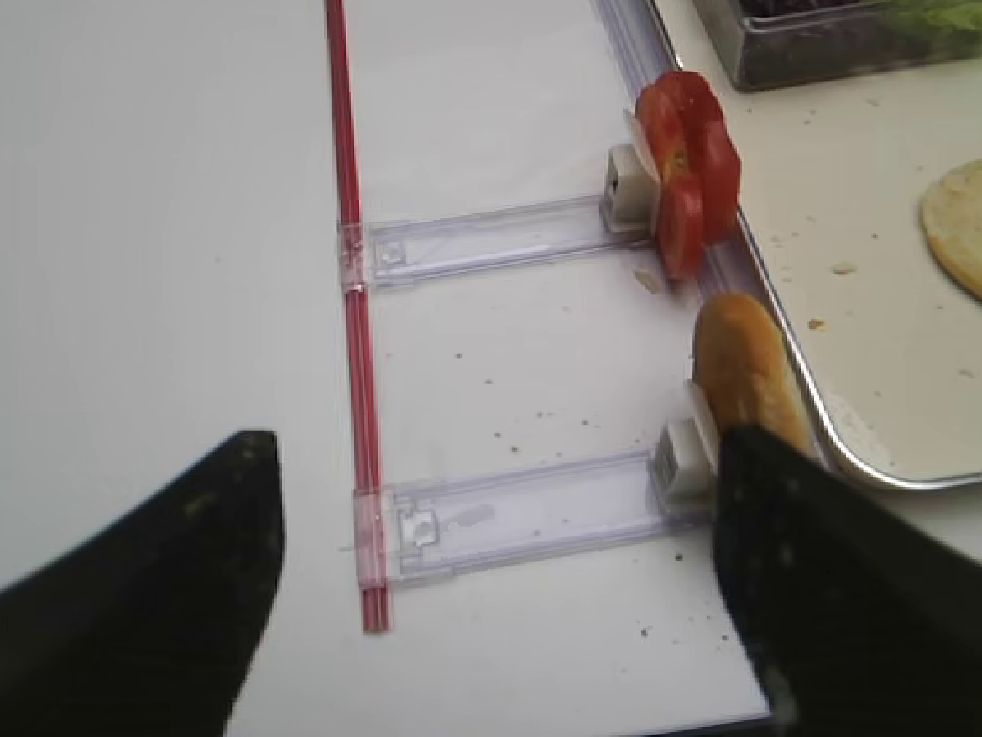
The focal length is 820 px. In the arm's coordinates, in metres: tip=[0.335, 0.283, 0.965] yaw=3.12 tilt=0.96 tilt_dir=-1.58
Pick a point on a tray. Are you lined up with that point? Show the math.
Tray: pixel (912, 368)
Spot straight below the gripper: (506, 696)
Offset right in the image ≈ 0.177 m
Offset up in the image ≈ 0.126 m
Image right, in the arm's axes = (cos(yaw), sin(yaw)) = (cos(3.12), sin(3.12)) = (-1.000, 0.022)
Image up, in the arm's axes = (-sin(yaw), cos(yaw)) = (-0.022, -1.000)
Move = offset right × image right + offset up × image up = 0.177 × (-1.000, 0.022) + 0.126 × (-0.022, -1.000) = (-0.180, -0.122) m
Target = tip + move = (0.335, 0.283) + (-0.180, -0.122) = (0.155, 0.161) m
Distance to move = √((-0.180)² + (-0.122)²) = 0.217 m
Lined up (within 0.02 m)? 0.217 ≥ 0.02, so no
